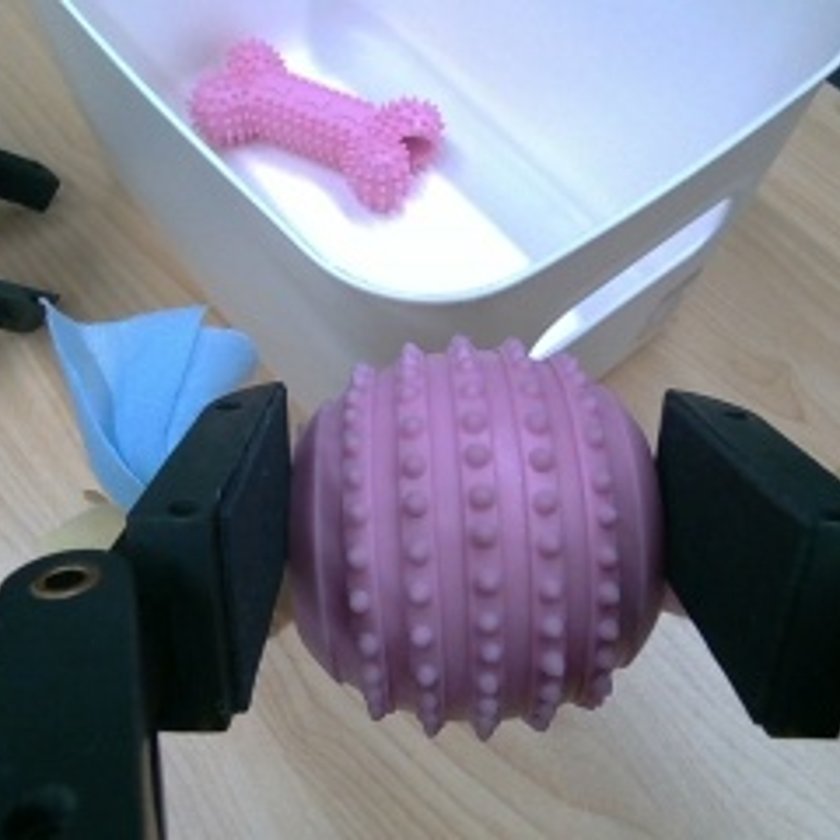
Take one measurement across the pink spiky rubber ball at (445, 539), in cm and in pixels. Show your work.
Physical size: about 4.7 cm
Edges: (292, 539), (659, 539)
Size in pixels = 659 - 292 = 367 px
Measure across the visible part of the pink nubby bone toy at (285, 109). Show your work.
Physical size: about 10.9 cm
Edges: (207, 77), (424, 167)
Size in pixels = sqrt((424 - 207)^2 + (167 - 77)^2) = 235 px
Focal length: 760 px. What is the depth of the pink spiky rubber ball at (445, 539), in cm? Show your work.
Depth = focal length * physical size / size in pixels = 760 * 4.7 / 367 = 9.7 cm
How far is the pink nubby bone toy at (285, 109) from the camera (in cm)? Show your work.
Depth = focal length * physical size / size in pixels = 760 * 10.9 / 235 = 35.3 cm
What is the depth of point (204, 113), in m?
0.350
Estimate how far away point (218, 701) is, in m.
0.076
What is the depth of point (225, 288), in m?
0.284
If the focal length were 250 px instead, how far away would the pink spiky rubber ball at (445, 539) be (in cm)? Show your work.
Depth = focal length * physical size / size in pixels = 250 * 4.7 / 367 = 3.2 cm
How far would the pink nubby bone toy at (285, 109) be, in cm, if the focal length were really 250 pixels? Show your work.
Depth = focal length * physical size / size in pixels = 250 * 10.9 / 235 = 11.6 cm
